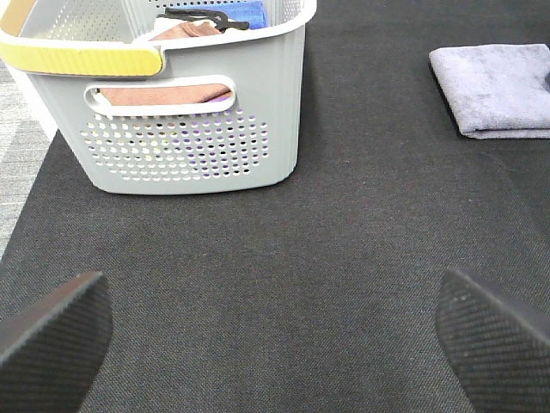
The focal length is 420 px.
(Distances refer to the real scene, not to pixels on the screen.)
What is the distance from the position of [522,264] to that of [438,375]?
135mm

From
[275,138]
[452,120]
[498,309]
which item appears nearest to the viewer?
[498,309]

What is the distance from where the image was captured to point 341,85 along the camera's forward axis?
0.558 meters

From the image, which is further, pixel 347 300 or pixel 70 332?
pixel 347 300

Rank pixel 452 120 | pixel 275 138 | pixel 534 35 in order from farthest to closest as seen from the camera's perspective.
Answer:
pixel 534 35 > pixel 452 120 > pixel 275 138

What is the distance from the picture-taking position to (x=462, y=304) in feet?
0.335

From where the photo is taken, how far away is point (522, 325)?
0.082 meters

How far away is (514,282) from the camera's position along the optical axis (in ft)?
1.229

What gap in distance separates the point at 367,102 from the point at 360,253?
22.0 cm

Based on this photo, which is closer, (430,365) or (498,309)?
(498,309)

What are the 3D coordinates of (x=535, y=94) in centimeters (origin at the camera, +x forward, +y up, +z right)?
(49.4, 10.8, 30.2)

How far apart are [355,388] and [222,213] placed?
0.202 m

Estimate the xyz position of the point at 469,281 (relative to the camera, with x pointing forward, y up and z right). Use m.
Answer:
(0.101, -0.022, 0.046)

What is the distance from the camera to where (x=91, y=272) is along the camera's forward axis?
1.299ft

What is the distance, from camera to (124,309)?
1.222 ft

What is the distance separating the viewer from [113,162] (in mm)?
404

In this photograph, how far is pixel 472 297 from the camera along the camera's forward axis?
98 mm

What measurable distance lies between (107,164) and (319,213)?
0.692 ft

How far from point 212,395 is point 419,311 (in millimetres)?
182

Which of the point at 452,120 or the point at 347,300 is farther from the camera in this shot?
the point at 452,120

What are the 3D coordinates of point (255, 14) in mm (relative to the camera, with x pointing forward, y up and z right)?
(580, 236, -24)

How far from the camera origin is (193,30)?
1.696 feet

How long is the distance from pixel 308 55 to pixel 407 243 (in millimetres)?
323
